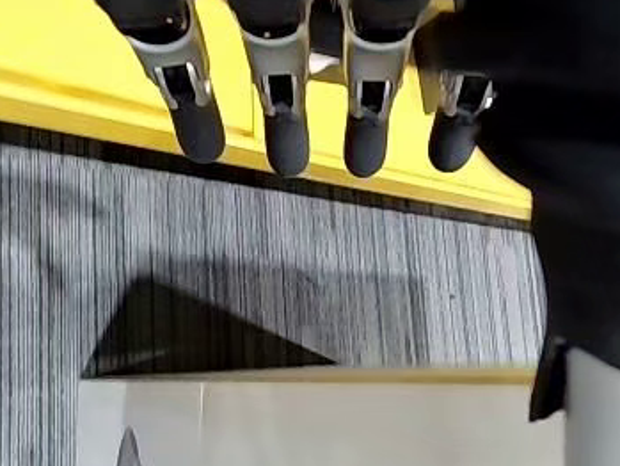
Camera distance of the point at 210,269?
Maybe 68.4 centimetres.

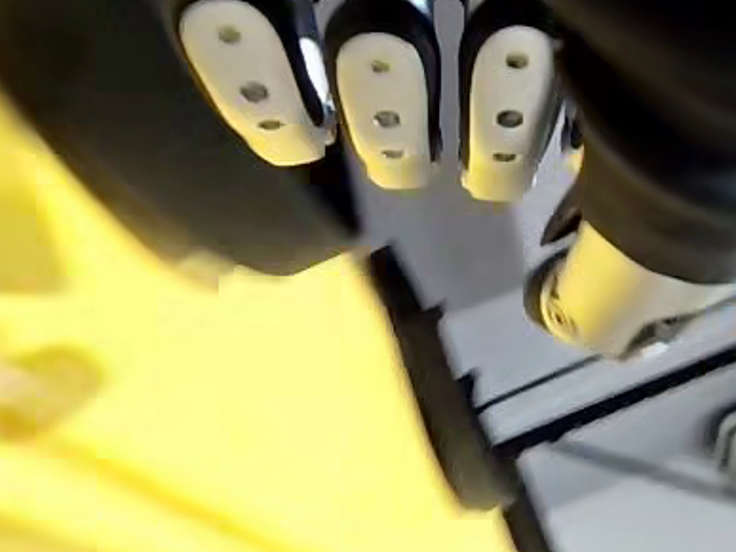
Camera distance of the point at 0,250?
Maybe 11.8 centimetres.

